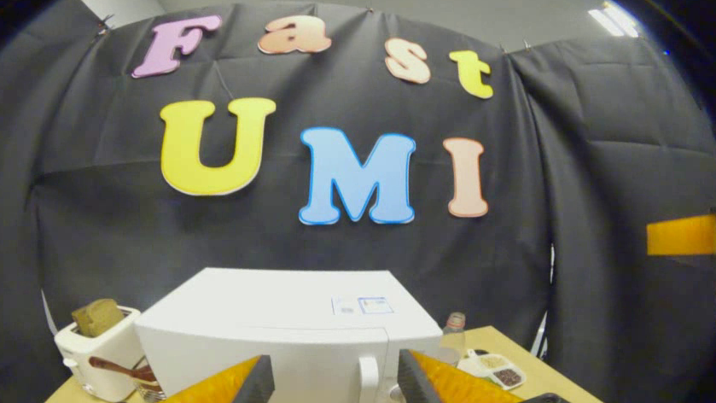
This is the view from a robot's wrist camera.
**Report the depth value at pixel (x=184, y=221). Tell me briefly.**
From the lens, pixel (x=184, y=221) is about 25.0 in away.

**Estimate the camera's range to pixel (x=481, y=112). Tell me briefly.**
The depth at pixel (x=481, y=112) is 39.1 in.

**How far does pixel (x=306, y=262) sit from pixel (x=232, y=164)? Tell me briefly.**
Pixel (x=232, y=164) and pixel (x=306, y=262) sit about 15.2 in from each other.

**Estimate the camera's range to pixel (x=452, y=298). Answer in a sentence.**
The distance from the camera to pixel (x=452, y=298) comes out to 33.8 in.

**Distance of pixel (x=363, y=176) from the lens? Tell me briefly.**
Pixel (x=363, y=176) lies at roughly 32.4 in from the camera.

